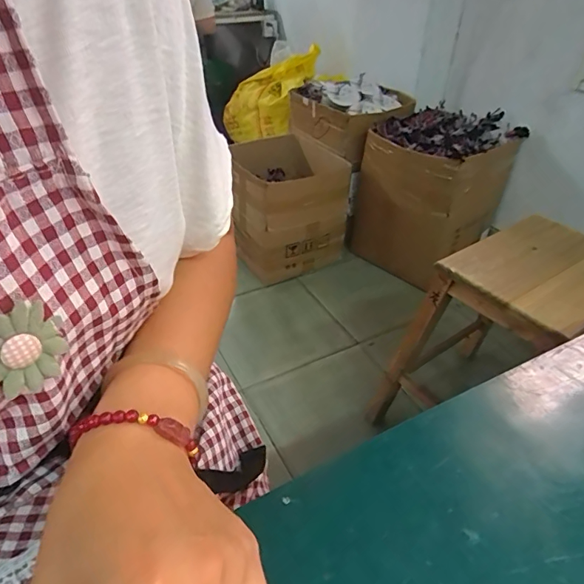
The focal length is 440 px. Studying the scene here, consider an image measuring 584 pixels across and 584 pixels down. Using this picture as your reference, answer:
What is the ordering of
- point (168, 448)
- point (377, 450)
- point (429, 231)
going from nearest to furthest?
point (168, 448), point (377, 450), point (429, 231)

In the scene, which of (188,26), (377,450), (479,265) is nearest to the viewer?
(188,26)

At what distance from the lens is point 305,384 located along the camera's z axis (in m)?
1.231

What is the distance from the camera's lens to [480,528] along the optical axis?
241 millimetres

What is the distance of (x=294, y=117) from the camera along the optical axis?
1.697m

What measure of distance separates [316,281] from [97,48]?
1.440 m

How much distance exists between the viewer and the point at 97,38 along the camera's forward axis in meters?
0.186

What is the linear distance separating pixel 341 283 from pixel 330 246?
0.476 feet

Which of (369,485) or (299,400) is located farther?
(299,400)

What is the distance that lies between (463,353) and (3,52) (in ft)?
4.503

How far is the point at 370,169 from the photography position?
1521mm

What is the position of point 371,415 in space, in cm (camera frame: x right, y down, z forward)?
(19.5, 30.4, 107.4)

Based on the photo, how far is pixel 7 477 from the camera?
0.212 meters

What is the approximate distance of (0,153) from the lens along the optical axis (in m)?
0.166

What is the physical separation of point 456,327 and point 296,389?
66.7cm

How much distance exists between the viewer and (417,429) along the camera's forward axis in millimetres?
284

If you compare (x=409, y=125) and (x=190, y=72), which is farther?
(x=409, y=125)

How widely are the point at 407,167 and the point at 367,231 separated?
0.312 metres

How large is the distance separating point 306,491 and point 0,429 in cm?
16.1

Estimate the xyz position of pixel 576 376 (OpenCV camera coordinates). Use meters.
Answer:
(0.212, 0.063, 0.327)

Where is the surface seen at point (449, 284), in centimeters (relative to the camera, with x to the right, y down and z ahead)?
(30.6, -1.5, 84.8)

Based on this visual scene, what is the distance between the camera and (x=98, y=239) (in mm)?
206

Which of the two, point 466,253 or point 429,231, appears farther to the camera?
point 429,231
